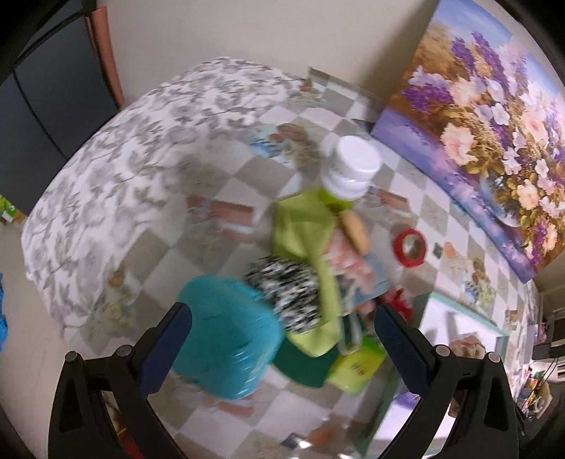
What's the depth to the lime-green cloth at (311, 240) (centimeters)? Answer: 20.2
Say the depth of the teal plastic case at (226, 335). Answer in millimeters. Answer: 133
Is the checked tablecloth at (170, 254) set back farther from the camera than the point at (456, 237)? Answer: no
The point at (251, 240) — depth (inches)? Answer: 9.9
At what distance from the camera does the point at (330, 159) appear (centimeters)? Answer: 20.3
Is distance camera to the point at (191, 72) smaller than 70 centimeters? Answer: yes
